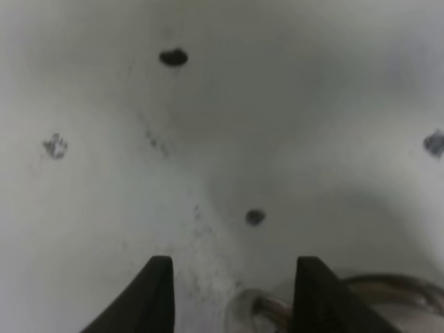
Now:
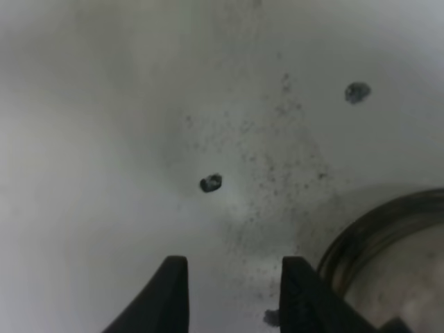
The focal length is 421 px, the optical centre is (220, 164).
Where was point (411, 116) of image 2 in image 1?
[299, 233]
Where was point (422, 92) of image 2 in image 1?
[305, 214]
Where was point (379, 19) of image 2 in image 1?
[260, 160]
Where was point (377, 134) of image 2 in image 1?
[275, 249]
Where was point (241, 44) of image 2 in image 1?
[157, 186]
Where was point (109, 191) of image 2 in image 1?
[68, 306]
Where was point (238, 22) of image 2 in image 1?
[153, 169]
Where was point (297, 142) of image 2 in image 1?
[213, 258]
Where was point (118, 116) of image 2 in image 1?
[69, 246]
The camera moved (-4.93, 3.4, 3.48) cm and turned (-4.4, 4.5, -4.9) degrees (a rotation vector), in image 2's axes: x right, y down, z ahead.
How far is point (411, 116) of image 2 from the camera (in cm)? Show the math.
Match in image 1: (299, 233)
Lens distortion: small
Corrected for the turn = (299, 233) rotated by (4.4, -4.5, 4.9) degrees = (260, 205)
Disparity in x = 260 - 411 = -151 px
Pixels from centre = 260 - 220 = 40 px
Depth = (focal length * move right - pixels from centre * move ahead) / disparity = (421 * (-4.93) - 40 * 3.48) / (-151) = (-2075.53 - 139.2) / (-151) = -2214.73 / (-151) = 14.7 cm
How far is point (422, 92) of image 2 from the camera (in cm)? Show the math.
Match in image 1: (305, 214)
Lens distortion: small
Corrected for the turn = (305, 214) rotated by (4.4, -4.5, 4.9) degrees = (268, 187)
Disparity in x = 268 - 422 = -154 px
Pixels from centre = 268 - 220 = 48 px
Depth = (focal length * move right - pixels from centre * move ahead) / disparity = (421 * (-4.93) - 48 * 3.48) / (-154) = (-2075.53 - 167.04) / (-154) = -2242.57 / (-154) = 14.6 cm
